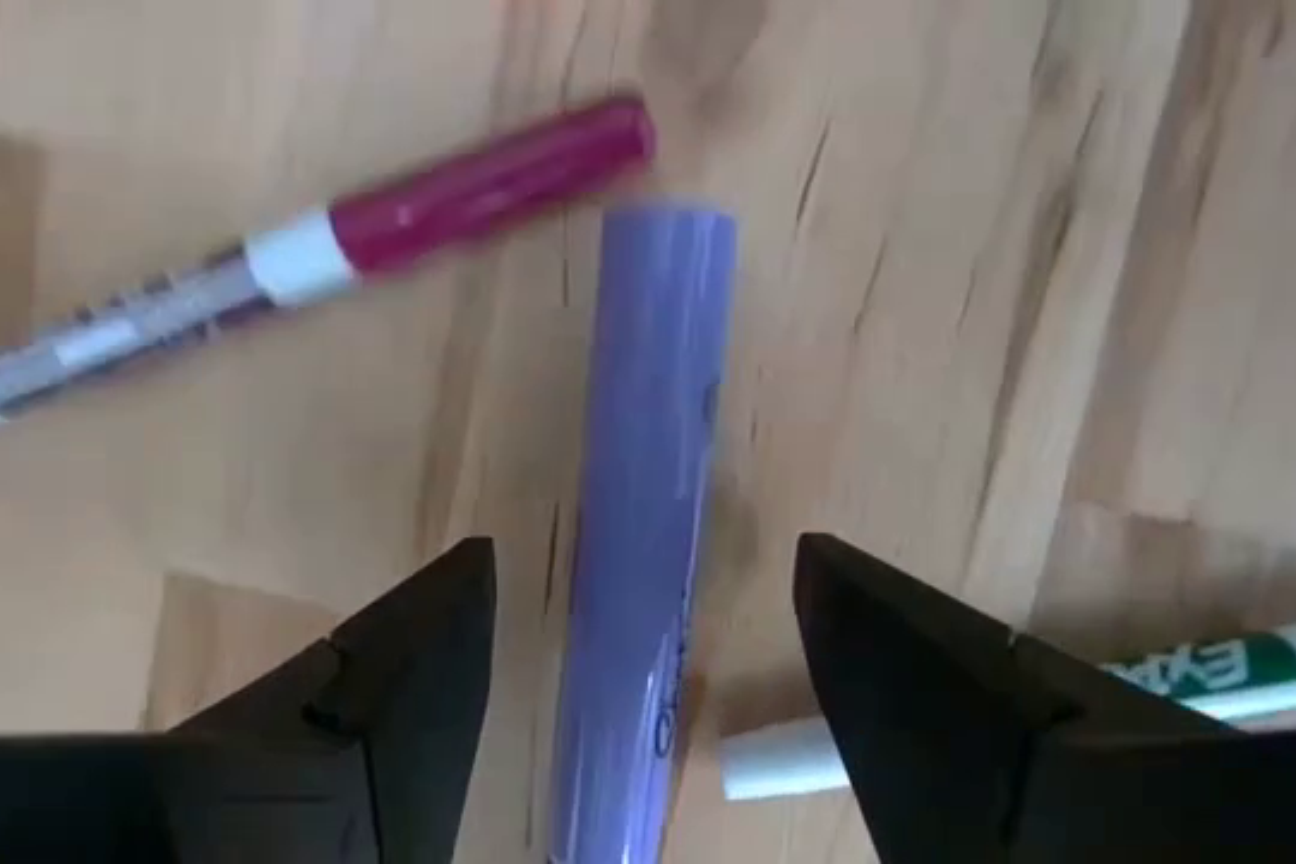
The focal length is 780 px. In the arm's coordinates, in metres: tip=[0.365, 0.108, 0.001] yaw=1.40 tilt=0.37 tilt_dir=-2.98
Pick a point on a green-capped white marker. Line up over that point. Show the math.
Green-capped white marker: at (1251, 675)
Spot straight below the gripper: (654, 565)
Offset right in the picture ≈ 0.079 m
Offset up in the picture ≈ -0.013 m
Picture right, in the arm's axes = (cos(yaw), sin(yaw)) = (cos(1.40), sin(1.40)) = (0.170, 0.985)
Picture up, in the arm's axes = (-sin(yaw), cos(yaw)) = (-0.985, 0.170)
Move = offset right * picture right + offset up * picture up = 0.079 * (0.170, 0.985) + (-0.013) * (-0.985, 0.170) = (0.026, 0.076) m
New position = tip + move = (0.365, 0.108) + (0.026, 0.076) = (0.391, 0.184) m
Distance to move = sqrt(0.026^2 + 0.076^2) = 0.080 m
Already lined up (within 0.02 m)? 0.080 >= 0.02, so no
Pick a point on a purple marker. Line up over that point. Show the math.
Purple marker: at (670, 243)
Spot straight below the gripper: (654, 565)
Offset right in the picture ≈ 0.002 m
Offset up in the picture ≈ 0.043 m
Picture right, in the arm's axes = (cos(yaw), sin(yaw)) = (cos(1.40), sin(1.40)) = (0.170, 0.985)
Picture up, in the arm's axes = (-sin(yaw), cos(yaw)) = (-0.985, 0.170)
Move = offset right * picture right + offset up * picture up = 0.002 * (0.170, 0.985) + 0.043 * (-0.985, 0.170) = (-0.042, 0.009) m
New position = tip + move = (0.365, 0.108) + (-0.042, 0.009) = (0.323, 0.117) m
Distance to move = sqrt((-0.042)^2 + 0.009^2) = 0.043 m
Already lined up (within 0.02 m)? 0.043 >= 0.02, so no
